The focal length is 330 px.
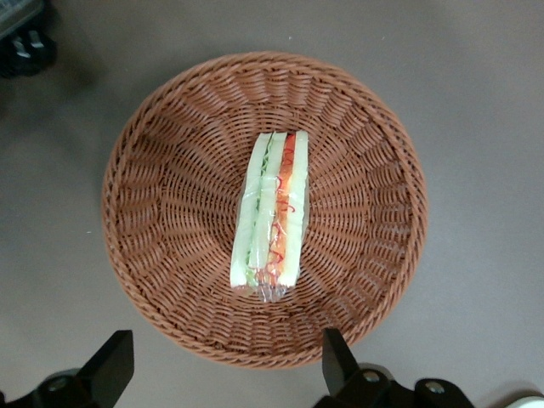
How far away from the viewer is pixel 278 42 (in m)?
0.322

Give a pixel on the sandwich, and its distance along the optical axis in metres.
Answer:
(272,213), 0.251 metres

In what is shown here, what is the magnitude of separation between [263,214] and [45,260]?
0.270 meters

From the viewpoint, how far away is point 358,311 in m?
0.324

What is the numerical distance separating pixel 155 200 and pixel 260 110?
13.8 centimetres

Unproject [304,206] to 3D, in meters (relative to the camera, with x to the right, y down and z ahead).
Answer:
(0.025, -0.001, 0.267)

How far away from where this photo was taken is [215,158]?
32.7cm

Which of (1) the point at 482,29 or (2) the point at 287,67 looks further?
(1) the point at 482,29

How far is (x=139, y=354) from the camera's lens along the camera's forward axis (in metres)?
0.378

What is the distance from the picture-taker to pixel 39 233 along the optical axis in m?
0.353

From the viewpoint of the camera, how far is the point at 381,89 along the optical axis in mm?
330

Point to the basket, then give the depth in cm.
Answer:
(171,213), 33.9 cm

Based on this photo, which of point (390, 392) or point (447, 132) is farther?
point (447, 132)

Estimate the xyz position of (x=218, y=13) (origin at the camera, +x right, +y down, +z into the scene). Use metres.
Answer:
(-0.054, -0.189, 0.317)

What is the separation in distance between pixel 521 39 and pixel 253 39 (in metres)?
0.263

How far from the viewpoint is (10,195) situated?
34.6 centimetres

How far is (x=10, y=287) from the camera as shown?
1.190ft

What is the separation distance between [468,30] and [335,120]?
160 mm

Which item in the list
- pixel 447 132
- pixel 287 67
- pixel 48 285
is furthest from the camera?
pixel 48 285
